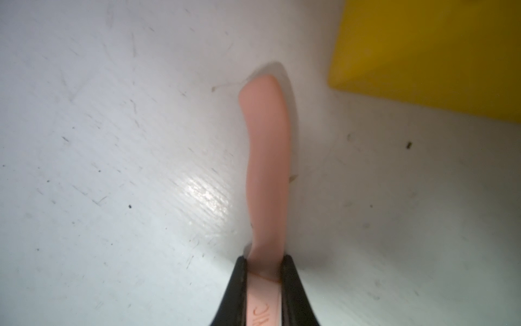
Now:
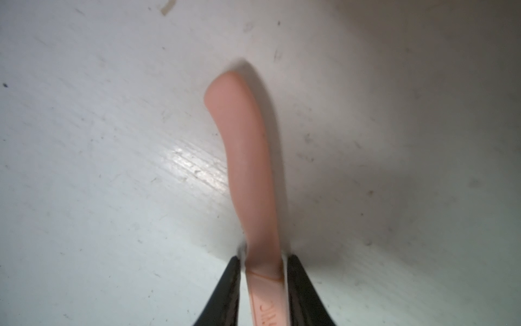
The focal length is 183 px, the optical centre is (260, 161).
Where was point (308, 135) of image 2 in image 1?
[382, 286]
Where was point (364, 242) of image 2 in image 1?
out of view
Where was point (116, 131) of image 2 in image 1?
[220, 258]
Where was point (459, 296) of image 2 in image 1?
out of view
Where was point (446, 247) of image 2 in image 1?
out of view
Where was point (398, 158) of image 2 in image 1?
[449, 311]
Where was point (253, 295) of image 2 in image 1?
moved
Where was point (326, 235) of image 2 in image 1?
out of view
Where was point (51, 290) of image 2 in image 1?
out of view
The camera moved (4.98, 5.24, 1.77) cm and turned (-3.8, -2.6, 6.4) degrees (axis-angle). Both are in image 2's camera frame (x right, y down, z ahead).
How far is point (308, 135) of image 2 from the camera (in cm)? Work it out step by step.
Same point in image 1: (382, 286)
Lens distortion: small, but non-square pixels can throw off triangulation
Estimated depth ≈ 7.0 cm
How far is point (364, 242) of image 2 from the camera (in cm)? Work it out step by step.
Same point in image 1: out of view, so can't triangulate
Estimated depth ≈ 8.2 cm
